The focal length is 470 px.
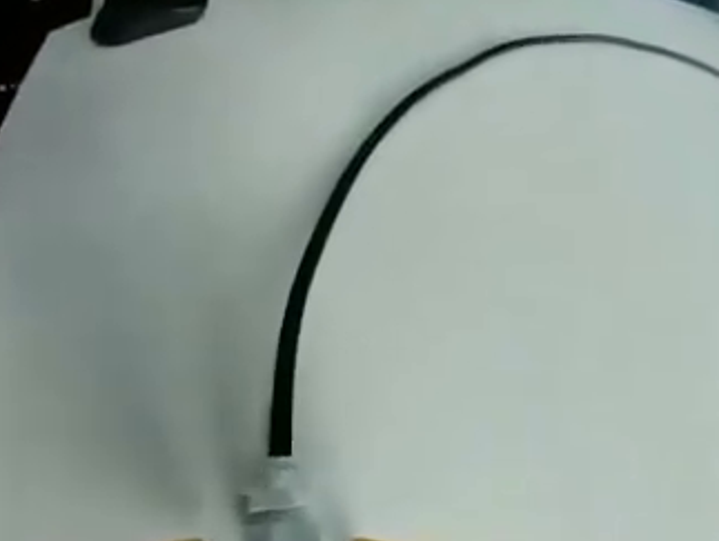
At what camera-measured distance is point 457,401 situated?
0.15 metres

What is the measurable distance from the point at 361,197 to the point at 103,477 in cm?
14.9

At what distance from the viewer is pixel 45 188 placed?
20.7cm

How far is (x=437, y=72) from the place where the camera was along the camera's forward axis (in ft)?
0.89

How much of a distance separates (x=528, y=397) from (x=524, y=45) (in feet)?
0.88

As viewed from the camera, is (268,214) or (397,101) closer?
(268,214)

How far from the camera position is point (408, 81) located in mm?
263

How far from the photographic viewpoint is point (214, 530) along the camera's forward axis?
0.12 meters

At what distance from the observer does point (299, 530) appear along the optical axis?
0.10 meters

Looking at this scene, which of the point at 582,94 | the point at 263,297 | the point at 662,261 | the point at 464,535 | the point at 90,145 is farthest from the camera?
the point at 582,94

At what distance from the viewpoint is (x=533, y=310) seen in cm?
17.0

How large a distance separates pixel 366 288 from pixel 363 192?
0.05 metres

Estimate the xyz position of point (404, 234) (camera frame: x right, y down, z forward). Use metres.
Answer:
(0.018, -0.014, 0.189)

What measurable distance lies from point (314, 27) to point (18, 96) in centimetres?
23.0

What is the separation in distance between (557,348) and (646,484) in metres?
0.06

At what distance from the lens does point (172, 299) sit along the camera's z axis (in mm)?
167

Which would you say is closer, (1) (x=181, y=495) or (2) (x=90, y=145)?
(1) (x=181, y=495)

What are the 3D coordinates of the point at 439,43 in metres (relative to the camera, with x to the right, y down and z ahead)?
(0.062, -0.157, 0.299)

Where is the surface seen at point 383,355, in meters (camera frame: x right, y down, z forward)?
(0.009, 0.028, 0.156)

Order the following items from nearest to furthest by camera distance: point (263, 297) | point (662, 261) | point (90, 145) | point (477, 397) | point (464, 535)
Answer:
point (464, 535), point (477, 397), point (263, 297), point (662, 261), point (90, 145)

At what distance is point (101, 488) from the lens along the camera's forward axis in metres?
0.12

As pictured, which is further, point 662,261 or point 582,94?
point 582,94

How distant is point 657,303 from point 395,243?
0.12 m
